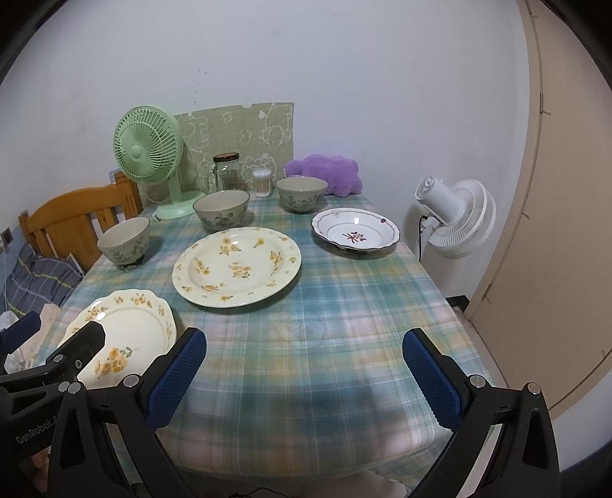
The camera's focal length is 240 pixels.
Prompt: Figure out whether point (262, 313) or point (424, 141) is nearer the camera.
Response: Point (262, 313) is nearer.

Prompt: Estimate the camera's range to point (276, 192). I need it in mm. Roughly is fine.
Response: About 707 mm from the camera.

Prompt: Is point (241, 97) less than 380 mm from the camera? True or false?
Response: False.

